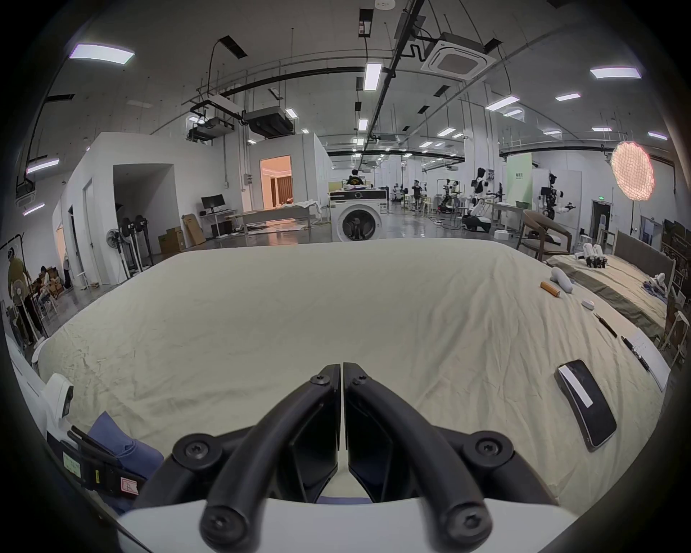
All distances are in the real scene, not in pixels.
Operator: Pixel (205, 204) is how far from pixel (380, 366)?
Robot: 250.0 in
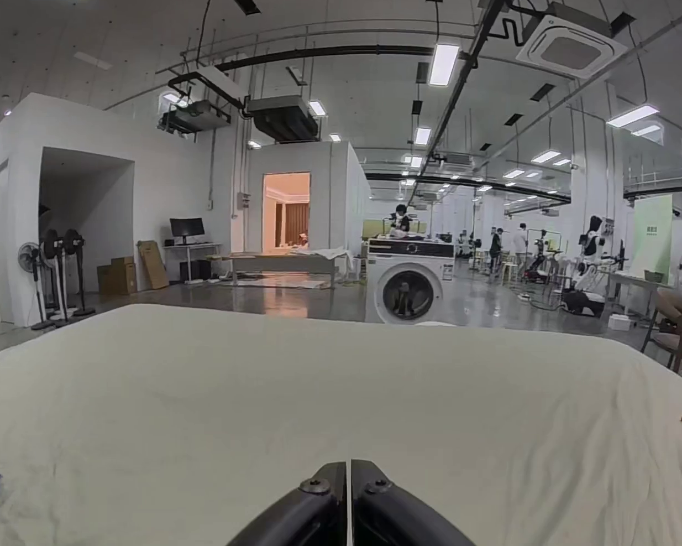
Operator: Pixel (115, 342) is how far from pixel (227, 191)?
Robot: 255.0 in
